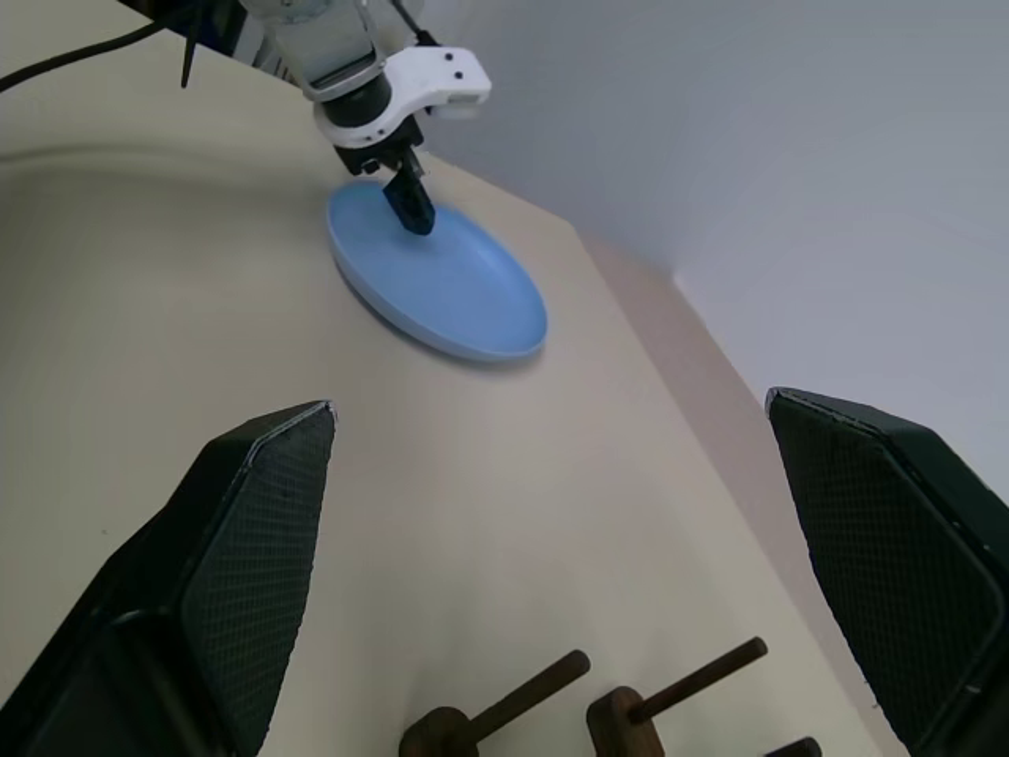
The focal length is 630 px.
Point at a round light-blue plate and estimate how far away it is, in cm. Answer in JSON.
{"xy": [450, 287], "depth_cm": 48.3}
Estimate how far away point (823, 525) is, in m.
0.087
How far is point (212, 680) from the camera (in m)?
0.061
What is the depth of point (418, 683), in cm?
25.7
